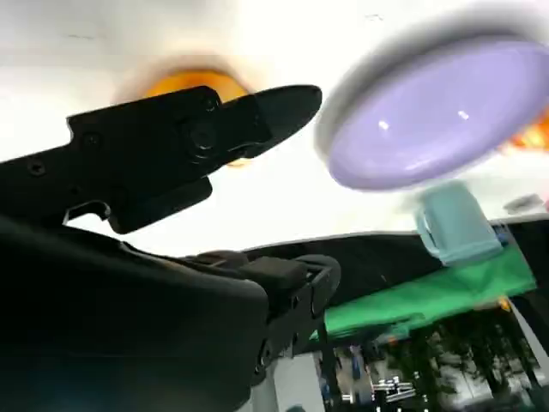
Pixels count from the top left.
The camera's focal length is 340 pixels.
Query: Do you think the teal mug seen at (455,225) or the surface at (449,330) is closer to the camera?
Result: The teal mug seen at (455,225).
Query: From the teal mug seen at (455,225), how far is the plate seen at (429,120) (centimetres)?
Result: 19.6 cm.
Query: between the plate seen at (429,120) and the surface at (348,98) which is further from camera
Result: The plate seen at (429,120).
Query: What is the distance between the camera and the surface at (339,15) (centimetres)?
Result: 19.8 cm.
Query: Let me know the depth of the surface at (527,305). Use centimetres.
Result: 117.9 cm.
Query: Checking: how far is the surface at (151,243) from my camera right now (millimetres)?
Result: 460 mm.
